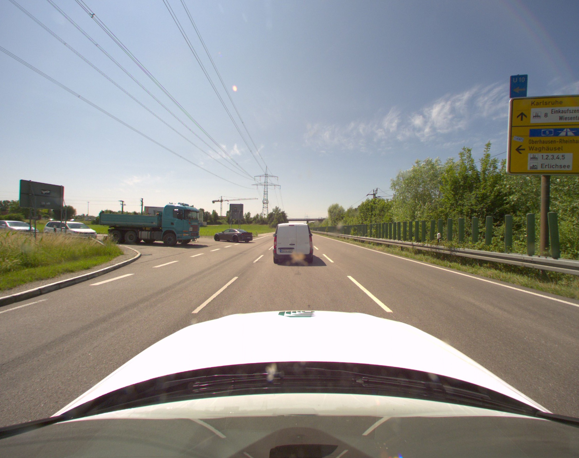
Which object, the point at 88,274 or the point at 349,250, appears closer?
the point at 88,274

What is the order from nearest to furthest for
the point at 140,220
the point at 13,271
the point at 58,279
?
the point at 58,279, the point at 13,271, the point at 140,220

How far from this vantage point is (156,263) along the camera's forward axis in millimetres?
10213

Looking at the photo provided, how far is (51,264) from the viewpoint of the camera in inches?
328

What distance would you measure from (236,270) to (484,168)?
1320cm

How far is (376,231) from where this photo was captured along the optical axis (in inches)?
727

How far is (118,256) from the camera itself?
11.6 m

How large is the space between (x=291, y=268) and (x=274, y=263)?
147 cm

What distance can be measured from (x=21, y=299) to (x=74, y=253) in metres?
5.36

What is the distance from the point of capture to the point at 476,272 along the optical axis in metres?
7.36

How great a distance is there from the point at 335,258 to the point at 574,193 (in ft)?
31.9

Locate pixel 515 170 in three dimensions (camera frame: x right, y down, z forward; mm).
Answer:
(7469, -1914, 7178)

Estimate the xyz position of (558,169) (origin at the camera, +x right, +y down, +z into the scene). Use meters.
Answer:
(8.71, -1.89, 6.98)

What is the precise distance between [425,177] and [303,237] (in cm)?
1400

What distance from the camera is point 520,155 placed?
23.4ft

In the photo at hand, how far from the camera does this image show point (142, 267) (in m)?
9.12

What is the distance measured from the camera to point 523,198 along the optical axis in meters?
9.39

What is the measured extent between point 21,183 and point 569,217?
2710 centimetres

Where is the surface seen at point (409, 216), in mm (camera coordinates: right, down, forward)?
(9251, -973, 16927)

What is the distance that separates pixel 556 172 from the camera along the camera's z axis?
6.98 meters

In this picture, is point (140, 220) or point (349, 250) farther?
point (140, 220)

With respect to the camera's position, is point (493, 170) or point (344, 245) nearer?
point (493, 170)

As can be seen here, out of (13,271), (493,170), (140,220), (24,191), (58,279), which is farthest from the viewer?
(140,220)
